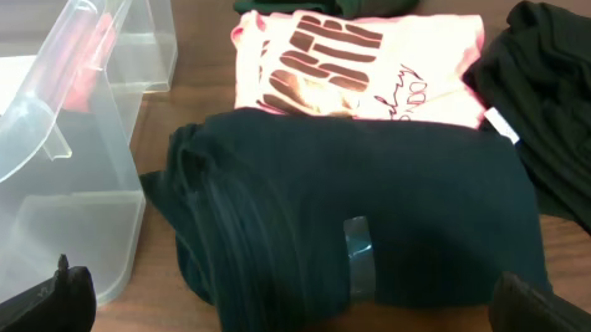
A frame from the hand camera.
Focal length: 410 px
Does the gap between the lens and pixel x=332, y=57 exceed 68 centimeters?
No
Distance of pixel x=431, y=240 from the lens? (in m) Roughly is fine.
0.20
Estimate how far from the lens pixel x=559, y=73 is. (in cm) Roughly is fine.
25
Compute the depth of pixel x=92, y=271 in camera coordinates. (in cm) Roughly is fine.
22
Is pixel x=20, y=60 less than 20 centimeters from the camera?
No
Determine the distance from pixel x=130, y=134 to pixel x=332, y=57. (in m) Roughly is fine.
0.15
